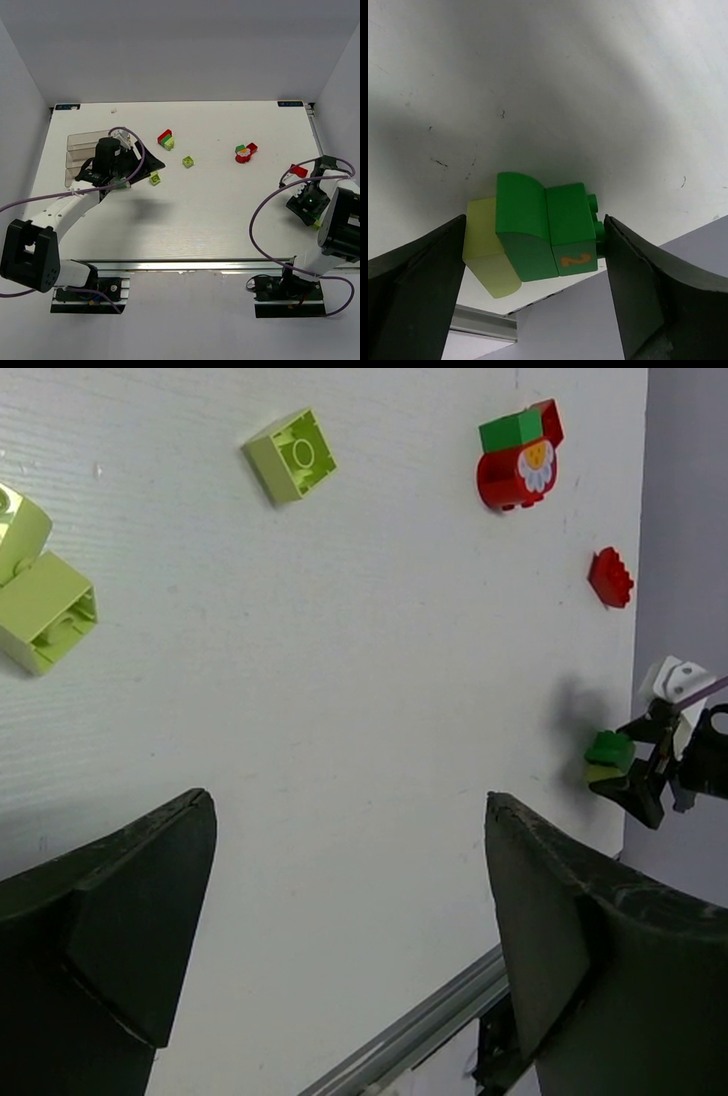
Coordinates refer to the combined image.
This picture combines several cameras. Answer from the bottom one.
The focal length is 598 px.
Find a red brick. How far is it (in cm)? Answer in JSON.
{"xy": [610, 576], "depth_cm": 57.7}
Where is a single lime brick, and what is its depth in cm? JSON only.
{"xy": [294, 455], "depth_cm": 28.2}
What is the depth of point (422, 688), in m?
0.410
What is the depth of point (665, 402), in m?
0.679
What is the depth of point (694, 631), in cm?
69.5
